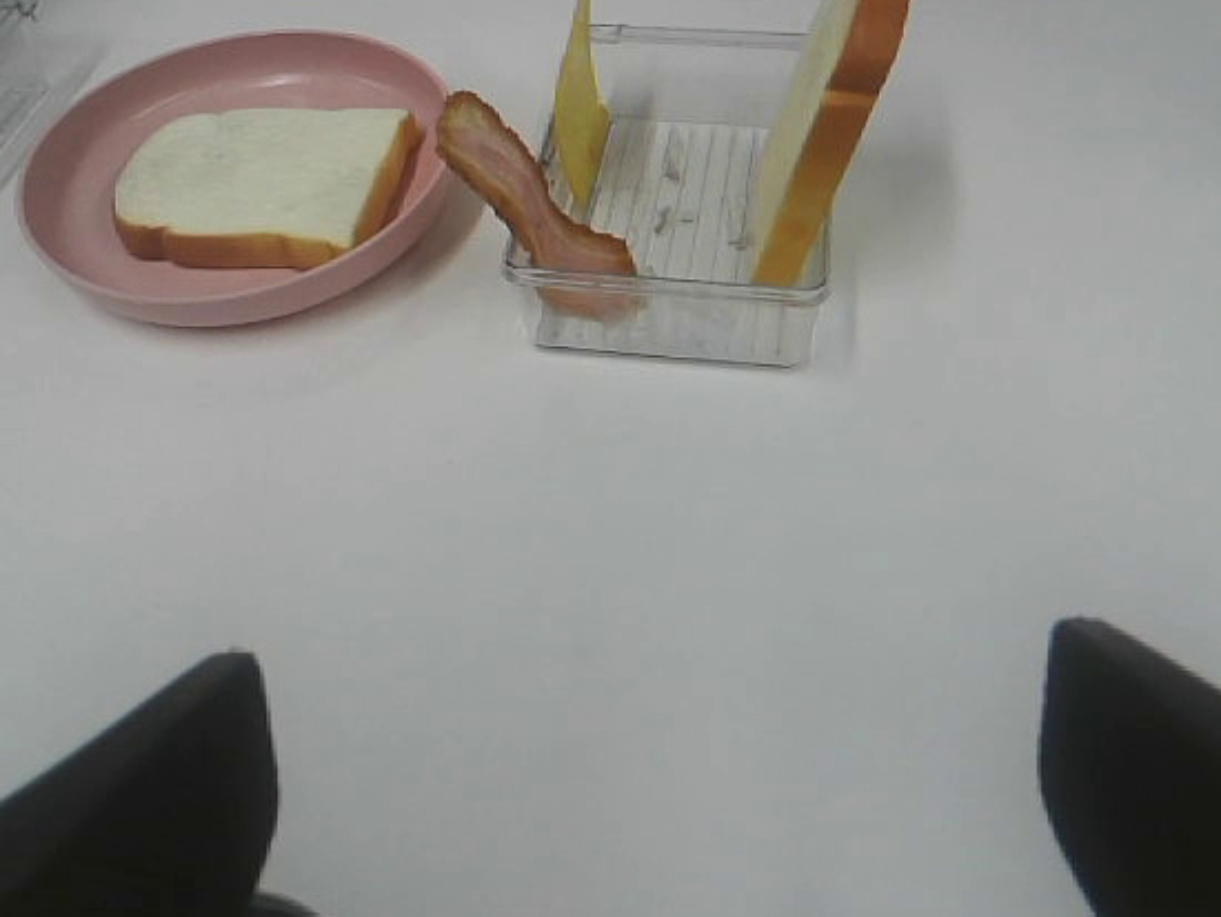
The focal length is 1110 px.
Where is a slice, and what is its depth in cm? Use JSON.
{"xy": [243, 187], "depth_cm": 51.7}
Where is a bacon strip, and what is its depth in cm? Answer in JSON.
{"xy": [485, 152], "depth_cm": 43.9}
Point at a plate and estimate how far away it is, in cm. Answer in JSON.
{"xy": [307, 69], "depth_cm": 60.1}
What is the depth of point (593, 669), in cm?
38.3
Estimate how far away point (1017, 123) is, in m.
0.576
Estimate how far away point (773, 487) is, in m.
0.431
